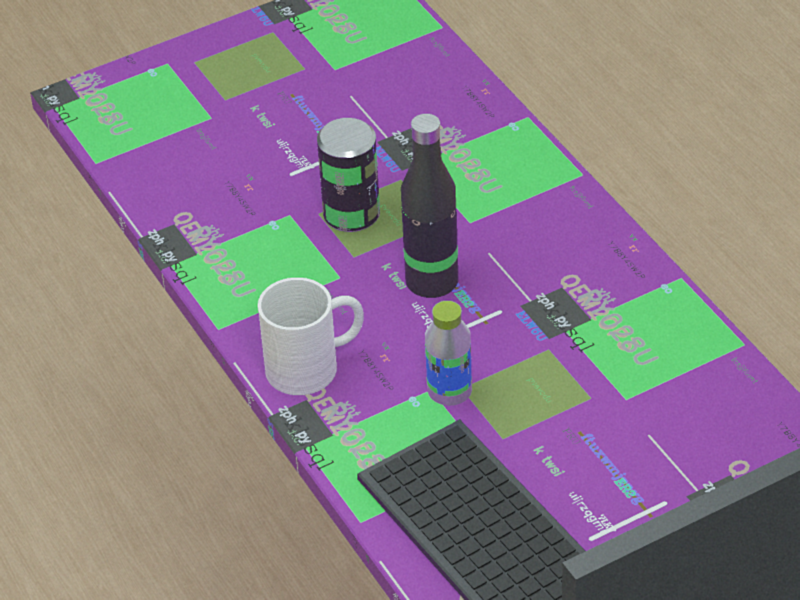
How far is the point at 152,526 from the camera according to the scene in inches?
136.04

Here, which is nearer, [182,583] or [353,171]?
[353,171]

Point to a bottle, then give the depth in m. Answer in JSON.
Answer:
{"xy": [429, 215], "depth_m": 2.642}

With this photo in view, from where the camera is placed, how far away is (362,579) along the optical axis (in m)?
3.374

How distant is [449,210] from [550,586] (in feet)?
1.492

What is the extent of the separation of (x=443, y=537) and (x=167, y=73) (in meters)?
0.830

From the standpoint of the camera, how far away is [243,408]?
360.8 centimetres

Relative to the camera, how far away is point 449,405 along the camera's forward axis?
2.615 meters

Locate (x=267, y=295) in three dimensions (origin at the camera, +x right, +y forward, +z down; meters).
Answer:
(-0.141, 2.609, -0.005)

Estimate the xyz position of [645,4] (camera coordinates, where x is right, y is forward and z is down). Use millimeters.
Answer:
(424, 4243, -511)

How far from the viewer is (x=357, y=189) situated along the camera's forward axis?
2.762 metres

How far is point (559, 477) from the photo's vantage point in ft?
8.328

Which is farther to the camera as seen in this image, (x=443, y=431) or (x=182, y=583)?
(x=182, y=583)

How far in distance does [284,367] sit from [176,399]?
1.042m

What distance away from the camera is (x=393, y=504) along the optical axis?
2.503 m

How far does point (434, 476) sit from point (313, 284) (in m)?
0.252

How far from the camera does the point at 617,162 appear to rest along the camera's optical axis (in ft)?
12.985
